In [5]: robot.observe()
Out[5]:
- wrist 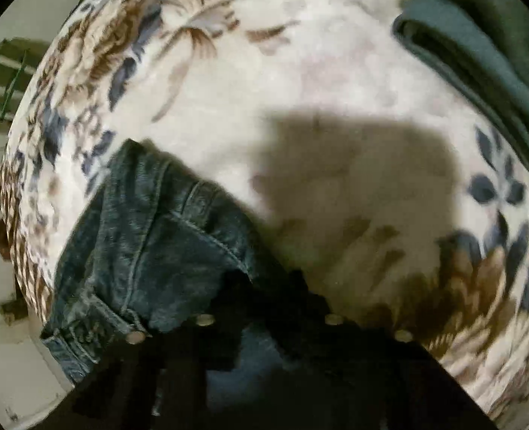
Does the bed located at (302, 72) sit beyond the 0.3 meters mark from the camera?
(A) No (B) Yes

(A) No

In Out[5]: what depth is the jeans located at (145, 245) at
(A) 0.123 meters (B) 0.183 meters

(A) 0.123 meters

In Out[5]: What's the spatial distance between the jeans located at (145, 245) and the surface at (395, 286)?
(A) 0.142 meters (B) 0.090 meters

(A) 0.142 meters

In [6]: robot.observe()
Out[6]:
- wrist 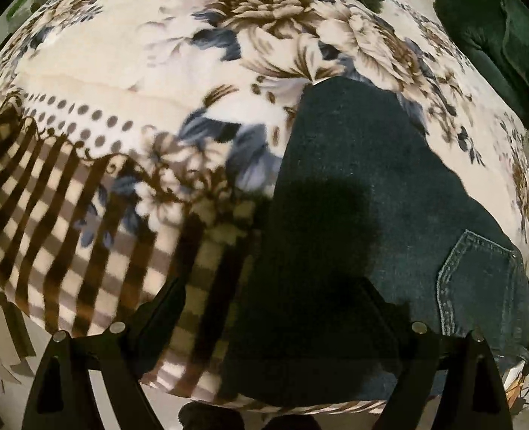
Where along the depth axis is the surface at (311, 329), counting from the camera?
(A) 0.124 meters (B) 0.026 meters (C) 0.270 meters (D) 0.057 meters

(A) 0.124 meters

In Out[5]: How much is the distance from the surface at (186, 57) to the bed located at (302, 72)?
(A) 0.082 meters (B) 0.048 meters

(A) 0.082 meters

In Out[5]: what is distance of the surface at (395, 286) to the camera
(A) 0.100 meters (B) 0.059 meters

(A) 0.100 meters

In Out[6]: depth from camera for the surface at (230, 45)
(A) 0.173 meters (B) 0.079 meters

(A) 0.173 meters

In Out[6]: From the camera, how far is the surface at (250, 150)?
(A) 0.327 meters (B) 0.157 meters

(B) 0.157 meters

